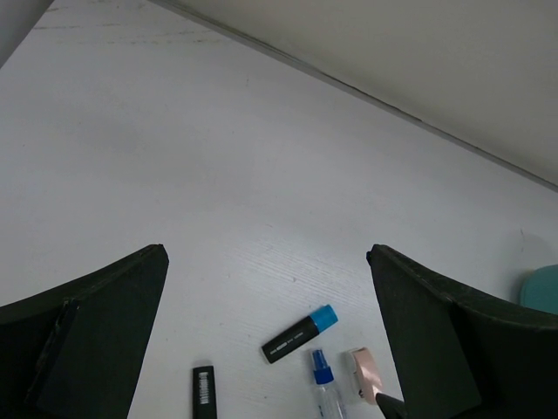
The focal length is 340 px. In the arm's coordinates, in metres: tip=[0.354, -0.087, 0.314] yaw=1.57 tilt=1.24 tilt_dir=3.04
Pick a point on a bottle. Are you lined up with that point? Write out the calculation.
Bottle: pixel (328, 394)
Where the gripper would land, going straight down: (209, 305)
Gap right in the image ≈ 0.149 m
Gap up in the image ≈ -0.106 m
Image right, in the arm's axes = (cos(yaw), sin(yaw)) = (cos(1.57), sin(1.57)) = (0.001, 1.000)
Image up, in the arm's axes = (-sin(yaw), cos(yaw)) = (-1.000, 0.001)
Move = gap right * image right + gap up * image up = 0.149 * (0.001, 1.000) + (-0.106) * (-1.000, 0.001) = (0.106, 0.149) m
Goal = tip + move = (0.354, -0.087) + (0.106, 0.149) = (0.460, 0.062) m
Distance to move = sqrt(0.106^2 + 0.149^2) = 0.183 m
Lined up (within 0.02 m)? 0.183 >= 0.02, so no
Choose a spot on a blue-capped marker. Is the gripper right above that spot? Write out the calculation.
Blue-capped marker: pixel (312, 325)
Where the gripper would land, going straight down: (209, 305)
Gap right in the image ≈ 0.129 m
Gap up in the image ≈ -0.024 m
Image right, in the arm's axes = (cos(yaw), sin(yaw)) = (cos(1.57), sin(1.57)) = (0.001, 1.000)
Image up, in the arm's axes = (-sin(yaw), cos(yaw)) = (-1.000, 0.001)
Move = gap right * image right + gap up * image up = 0.129 * (0.001, 1.000) + (-0.024) * (-1.000, 0.001) = (0.024, 0.129) m
Goal = tip + move = (0.354, -0.087) + (0.024, 0.129) = (0.378, 0.042) m
Distance to move = sqrt(0.024^2 + 0.129^2) = 0.131 m
Lined up (within 0.02 m)? 0.131 >= 0.02, so no
